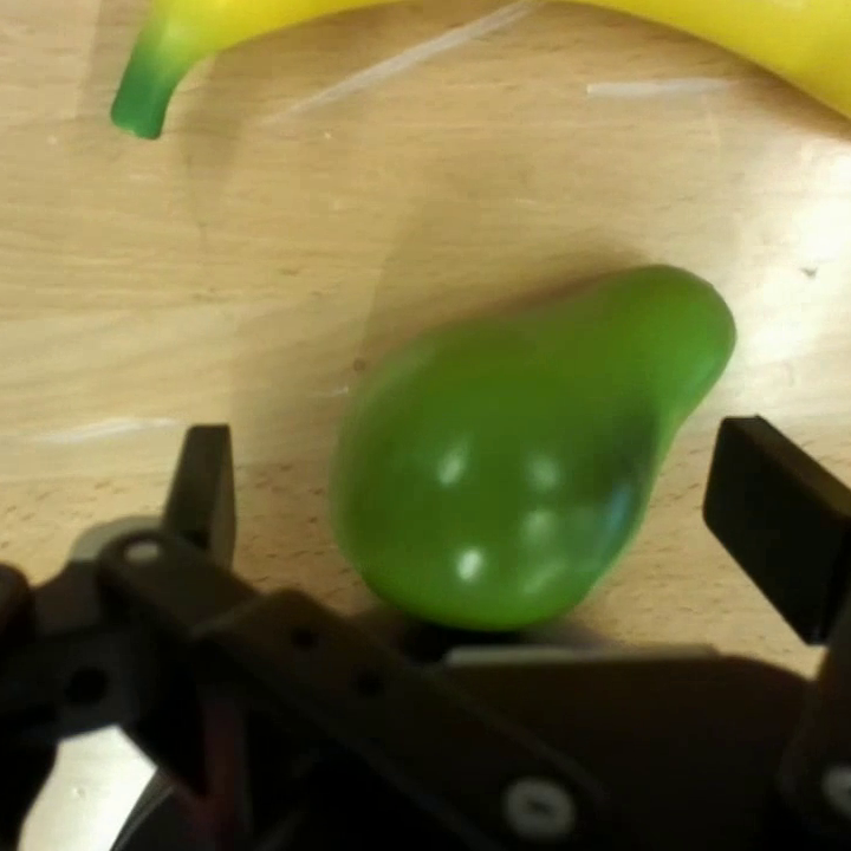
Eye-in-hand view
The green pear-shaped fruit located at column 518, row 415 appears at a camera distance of 16.5 centimetres.
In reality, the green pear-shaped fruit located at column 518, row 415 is 6.0 centimetres wide.
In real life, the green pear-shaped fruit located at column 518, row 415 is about 8.4 centimetres long.
